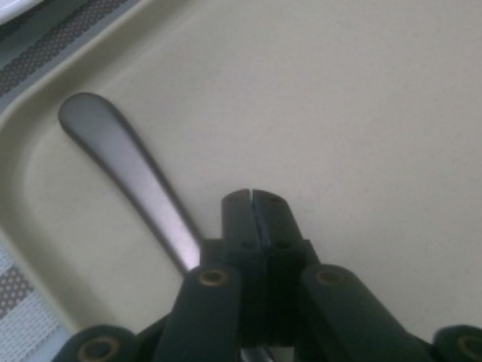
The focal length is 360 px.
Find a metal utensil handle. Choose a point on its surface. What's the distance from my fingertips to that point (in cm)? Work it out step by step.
Where the fingertips would meet: pixel (246, 222), depth ≈ 11.4 cm
Metal utensil handle: pixel (121, 162), depth ≈ 11.9 cm
Forward = object depth - fingertip depth = 11.9 - 11.4 = 0.5 cm
Right of the fingertips ≈ -4.1 cm
Down from the fingertips ≈ -1.9 cm
Total distance = √(forward² + right² + down²) = √(0.5² + (-4.1)² + (-1.9)²) = 4.5 cm
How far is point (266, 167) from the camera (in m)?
0.122
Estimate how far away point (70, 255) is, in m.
0.115
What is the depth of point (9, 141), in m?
0.118
